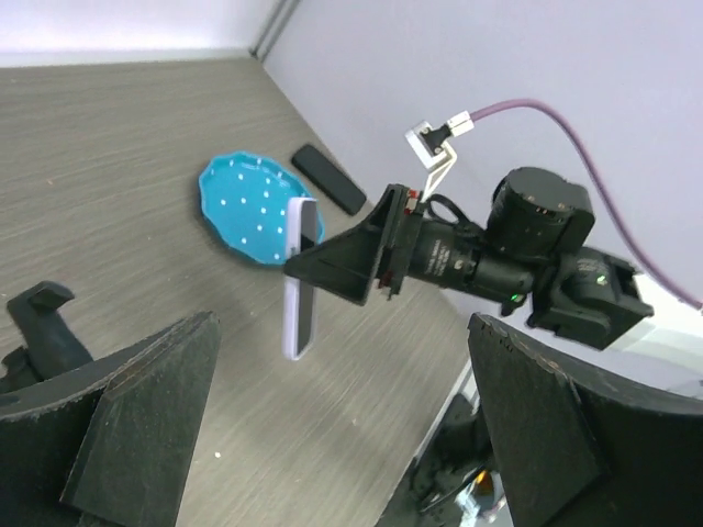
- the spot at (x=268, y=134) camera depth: 75 centimetres
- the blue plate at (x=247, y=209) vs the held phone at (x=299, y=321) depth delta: 23 centimetres
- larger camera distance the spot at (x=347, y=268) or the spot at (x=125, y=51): the spot at (x=125, y=51)
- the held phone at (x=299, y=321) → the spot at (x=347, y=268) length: 7 centimetres
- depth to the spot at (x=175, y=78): 67 centimetres
